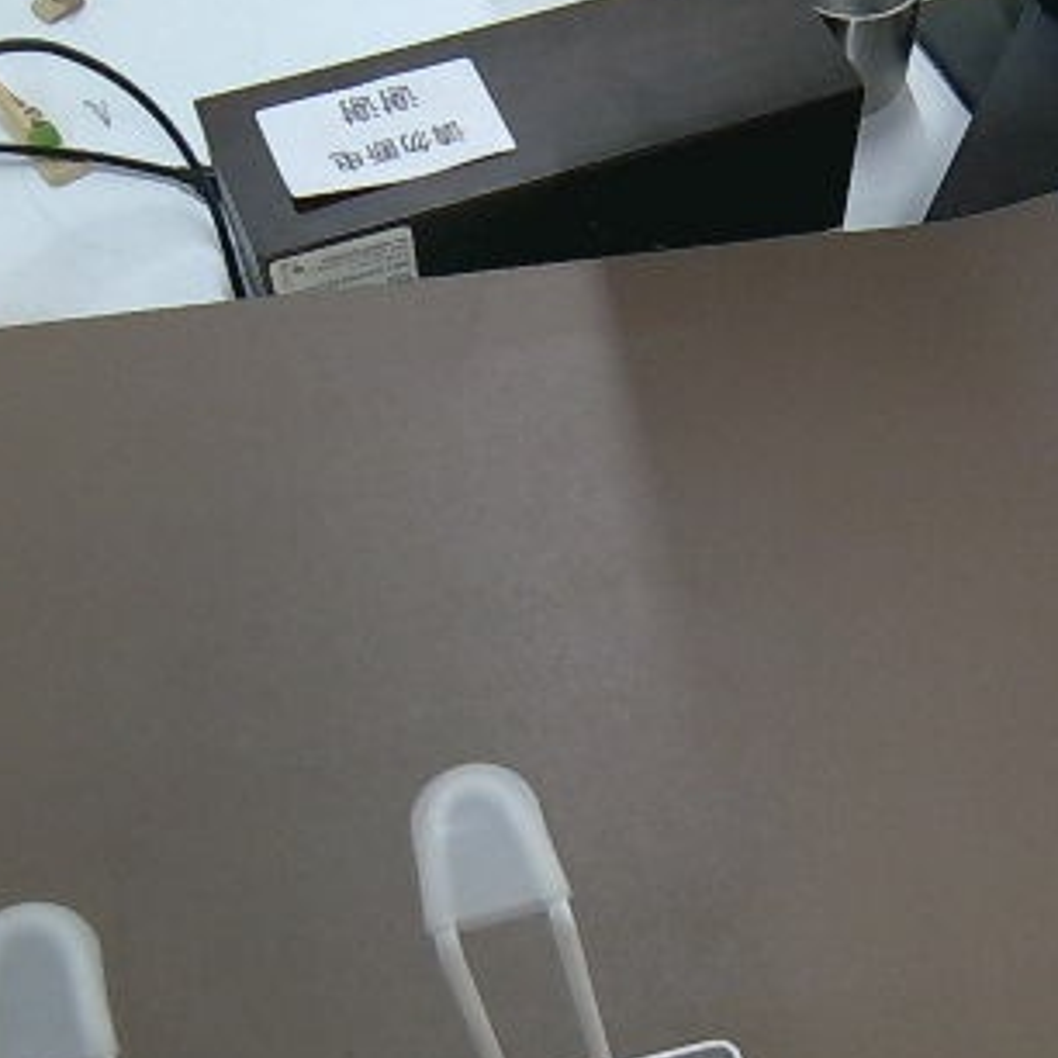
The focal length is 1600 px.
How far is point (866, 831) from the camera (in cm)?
40.5
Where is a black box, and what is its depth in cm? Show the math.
Pixel: (679, 108)
Opposite edges: (237, 234), (853, 76)
Size in the image = sqrt((853 - 237)^2 + (234 - 76)^2) = 636 px
True size: about 22.5 cm
Depth = focal length * true size / size in the image = 1600 * 22.5 / 636 = 56.6 cm
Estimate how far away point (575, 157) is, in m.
0.556
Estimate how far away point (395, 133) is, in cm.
55.7
